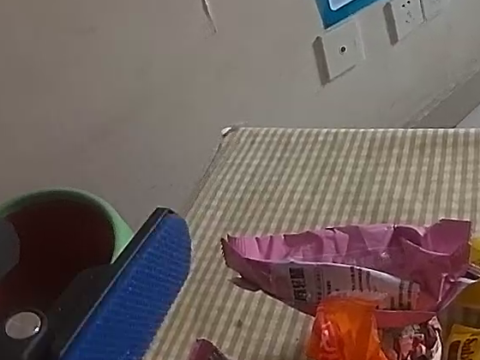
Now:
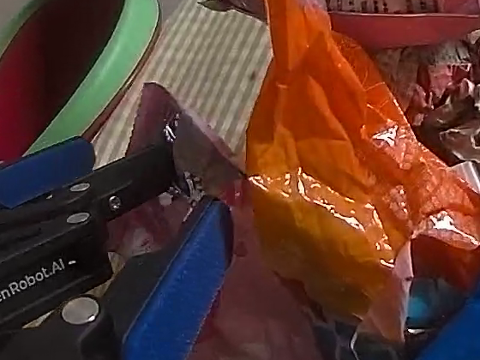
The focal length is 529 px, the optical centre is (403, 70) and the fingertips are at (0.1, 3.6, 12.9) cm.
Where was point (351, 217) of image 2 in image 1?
out of view
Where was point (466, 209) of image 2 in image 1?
out of view
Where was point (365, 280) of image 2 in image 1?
out of view
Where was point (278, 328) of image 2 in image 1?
out of view
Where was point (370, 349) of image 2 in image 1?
out of view
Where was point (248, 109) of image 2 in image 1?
[238, 349]
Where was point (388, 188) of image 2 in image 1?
out of view
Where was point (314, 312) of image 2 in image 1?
out of view
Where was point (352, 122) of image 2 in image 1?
out of view
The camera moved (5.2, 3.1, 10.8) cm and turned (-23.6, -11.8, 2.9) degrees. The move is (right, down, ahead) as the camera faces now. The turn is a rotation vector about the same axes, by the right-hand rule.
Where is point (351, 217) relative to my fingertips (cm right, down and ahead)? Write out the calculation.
Same point in image 1: out of view, so can't triangulate
Depth by eye ~ 11.1 cm
Right of the camera = (x - centre x) * depth / focal length = (351 - 403) * 11.1 / 529 = -1.1 cm
Down from the camera = (y - centre y) * depth / focal length = (217 - 70) * 11.1 / 529 = 3.1 cm
From the fingertips = (right, down, depth) - fingertips = (-1.1, 3.1, 11.1) - (0.1, 3.6, 12.9) = (-1.2, -0.5, -1.8) cm
If I closed now, would that point be between the fingertips? yes
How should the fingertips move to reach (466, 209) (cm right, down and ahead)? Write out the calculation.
Same point in image 1: out of view, so can't triangulate
Depth by eye ~ 12.6 cm
Right of the camera = (x - centre x) * depth / focal length = (466 - 403) * 12.6 / 529 = 1.5 cm
Down from the camera = (y - centre y) * depth / focal length = (209 - 70) * 12.6 / 529 = 3.3 cm
From the fingertips = (right, down, depth) - fingertips = (1.5, 3.3, 12.6) - (0.1, 3.6, 12.9) = (1.4, -0.3, -0.3) cm
If I closed now, would that point be between the fingertips? yes
